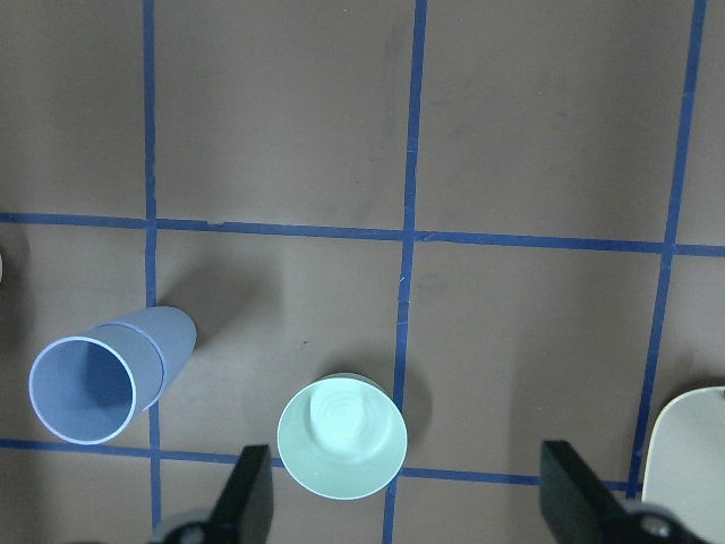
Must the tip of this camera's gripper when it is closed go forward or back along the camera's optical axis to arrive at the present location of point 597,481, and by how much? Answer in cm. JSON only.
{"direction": "back", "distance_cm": 3.6}

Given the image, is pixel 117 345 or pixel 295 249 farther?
pixel 295 249

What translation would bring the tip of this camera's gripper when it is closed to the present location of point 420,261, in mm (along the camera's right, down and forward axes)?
(40, -68, 332)

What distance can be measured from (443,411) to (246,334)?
8.13 inches

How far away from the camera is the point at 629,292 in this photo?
1.595ft

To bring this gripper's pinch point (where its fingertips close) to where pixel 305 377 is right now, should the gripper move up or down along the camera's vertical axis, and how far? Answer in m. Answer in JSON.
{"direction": "down", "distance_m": 0.046}

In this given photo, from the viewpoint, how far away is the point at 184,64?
47.3 cm

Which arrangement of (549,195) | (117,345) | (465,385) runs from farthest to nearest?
(465,385) → (549,195) → (117,345)

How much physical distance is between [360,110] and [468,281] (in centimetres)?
18.5

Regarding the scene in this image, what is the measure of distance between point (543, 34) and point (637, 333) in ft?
0.93

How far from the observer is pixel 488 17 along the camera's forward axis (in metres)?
0.45

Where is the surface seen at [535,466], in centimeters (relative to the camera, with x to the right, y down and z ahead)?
(16.8, 19.2, 51.9)

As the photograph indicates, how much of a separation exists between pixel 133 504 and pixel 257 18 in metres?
0.50

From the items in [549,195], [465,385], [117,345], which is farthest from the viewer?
[465,385]

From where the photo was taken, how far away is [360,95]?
18.48 inches

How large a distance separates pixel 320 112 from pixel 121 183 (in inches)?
7.81

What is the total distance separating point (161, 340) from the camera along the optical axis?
424 mm

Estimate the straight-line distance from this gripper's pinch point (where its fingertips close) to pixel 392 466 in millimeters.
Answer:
348

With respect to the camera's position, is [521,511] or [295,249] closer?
[295,249]

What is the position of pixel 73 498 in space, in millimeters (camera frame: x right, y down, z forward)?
(-309, 239, 555)

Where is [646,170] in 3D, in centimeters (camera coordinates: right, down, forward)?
(25.0, -9.0, 46.7)

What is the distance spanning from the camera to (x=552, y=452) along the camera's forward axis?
140mm

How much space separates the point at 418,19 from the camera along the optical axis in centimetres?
45.6

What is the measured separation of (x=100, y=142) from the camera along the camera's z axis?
48.9 cm

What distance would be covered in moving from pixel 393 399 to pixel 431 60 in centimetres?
31.6

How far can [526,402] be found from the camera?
0.51 m
